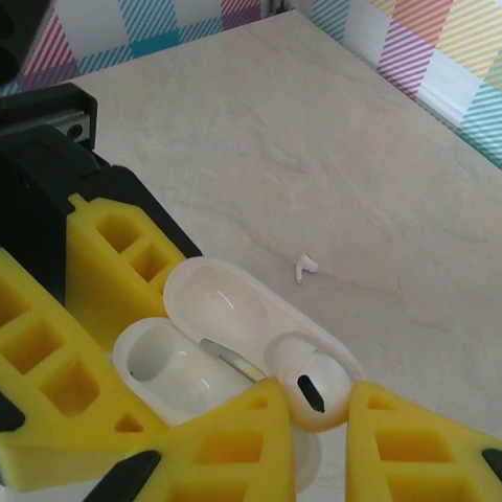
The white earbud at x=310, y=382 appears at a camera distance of 3.4in.
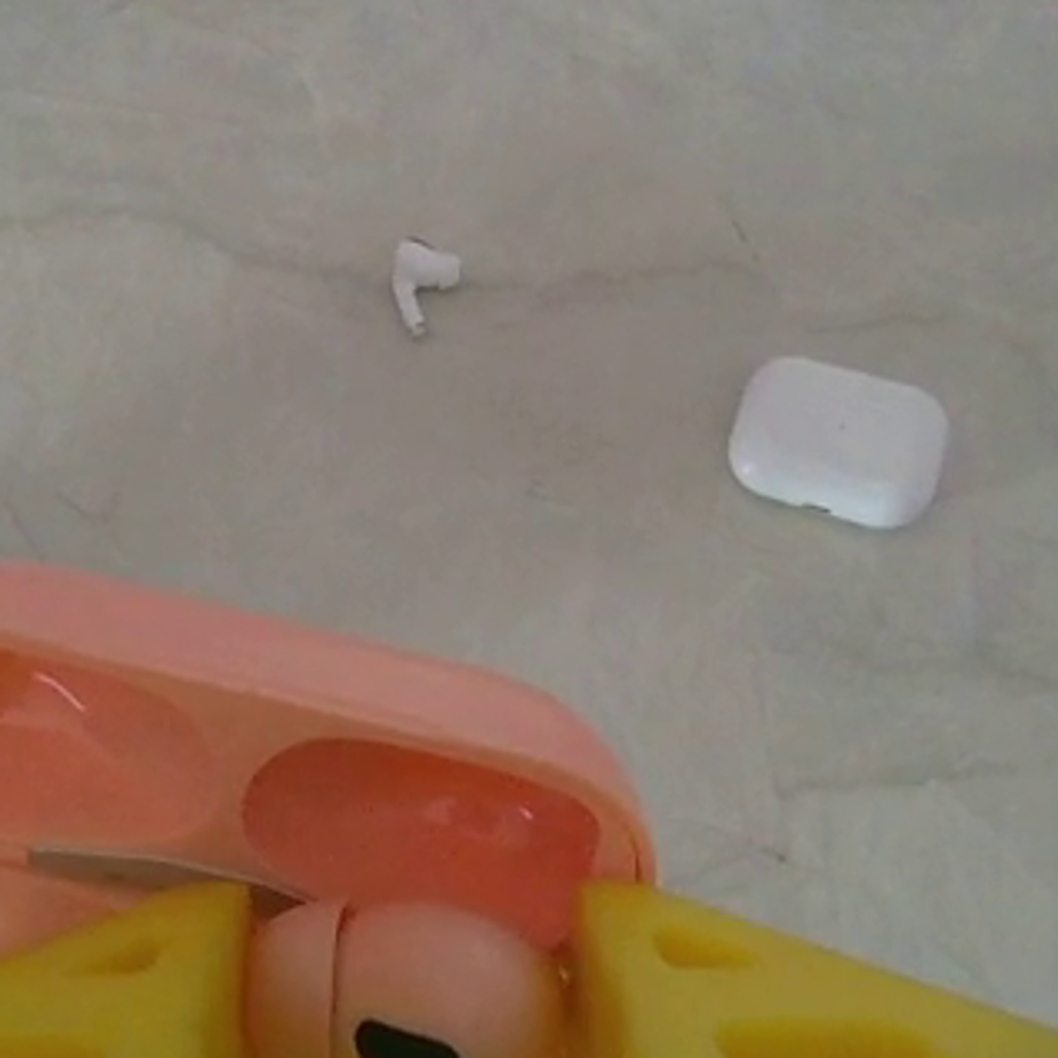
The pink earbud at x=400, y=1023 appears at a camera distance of 3.4in.
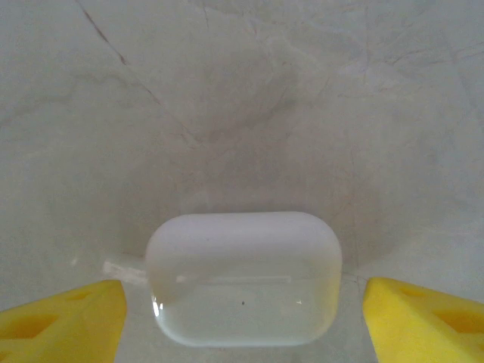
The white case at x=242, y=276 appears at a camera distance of 3.4in.
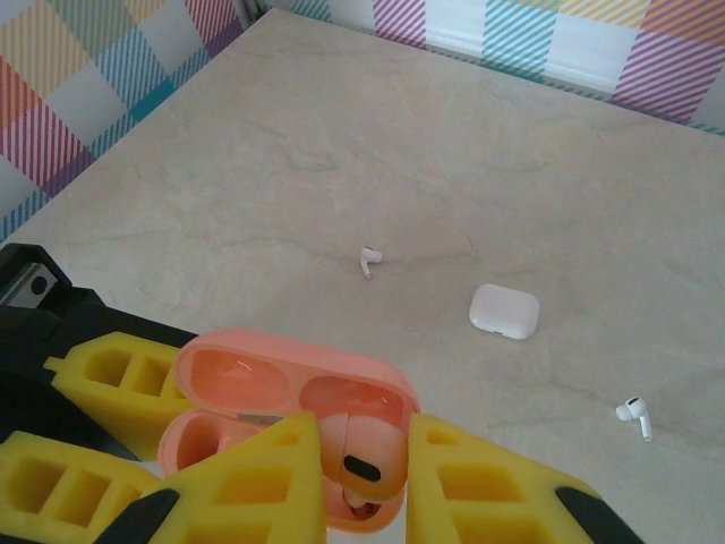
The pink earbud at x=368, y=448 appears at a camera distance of 3.8in.
